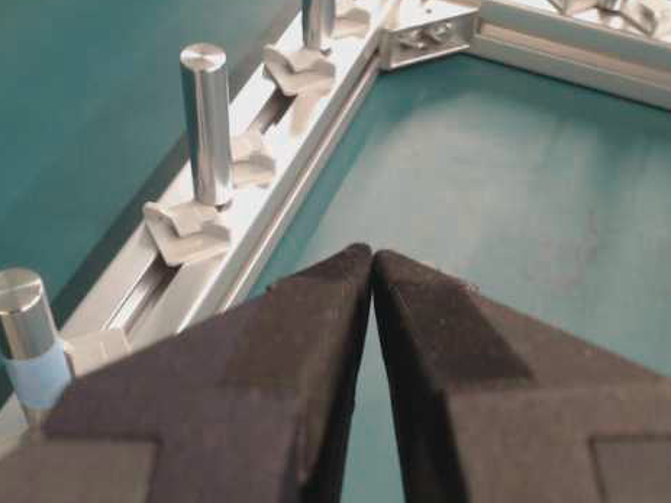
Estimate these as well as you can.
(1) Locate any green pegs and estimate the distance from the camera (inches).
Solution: I can't see the green pegs here.
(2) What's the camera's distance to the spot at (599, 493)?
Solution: 2.7 inches
